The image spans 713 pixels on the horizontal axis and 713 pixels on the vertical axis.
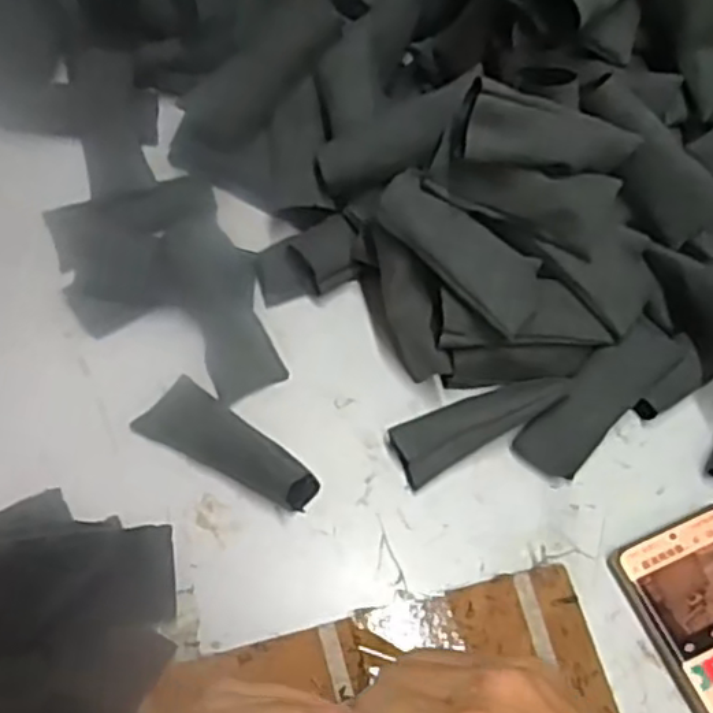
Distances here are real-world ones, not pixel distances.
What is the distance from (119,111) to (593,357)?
0.339 meters

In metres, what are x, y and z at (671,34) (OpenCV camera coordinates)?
(0.173, -0.171, 0.502)

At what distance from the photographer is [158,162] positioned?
592 mm

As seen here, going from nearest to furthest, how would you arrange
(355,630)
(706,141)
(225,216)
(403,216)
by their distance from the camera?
(355,630), (403,216), (706,141), (225,216)

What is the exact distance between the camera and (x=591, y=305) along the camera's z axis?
1.616 feet

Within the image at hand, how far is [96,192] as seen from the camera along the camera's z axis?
566 millimetres

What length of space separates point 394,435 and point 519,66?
0.211m

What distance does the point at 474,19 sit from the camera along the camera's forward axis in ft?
1.821

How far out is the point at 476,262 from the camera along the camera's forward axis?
473 millimetres

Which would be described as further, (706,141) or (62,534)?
(706,141)

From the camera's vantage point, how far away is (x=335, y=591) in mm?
452

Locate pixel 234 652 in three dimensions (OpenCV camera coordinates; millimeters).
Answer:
(-63, 154, 423)

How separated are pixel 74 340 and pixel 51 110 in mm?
170

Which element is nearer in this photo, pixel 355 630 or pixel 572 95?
pixel 355 630

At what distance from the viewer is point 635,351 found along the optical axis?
19.48 inches

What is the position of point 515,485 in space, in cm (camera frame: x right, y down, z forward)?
(9.2, 7.6, 48.4)

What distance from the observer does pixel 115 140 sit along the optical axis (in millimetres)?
578

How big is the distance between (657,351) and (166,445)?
0.289 meters

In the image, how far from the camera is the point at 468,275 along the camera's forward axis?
1.538ft

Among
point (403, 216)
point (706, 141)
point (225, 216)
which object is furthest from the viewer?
point (225, 216)

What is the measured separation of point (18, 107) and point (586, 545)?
0.463 m

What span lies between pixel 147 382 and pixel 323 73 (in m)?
0.212
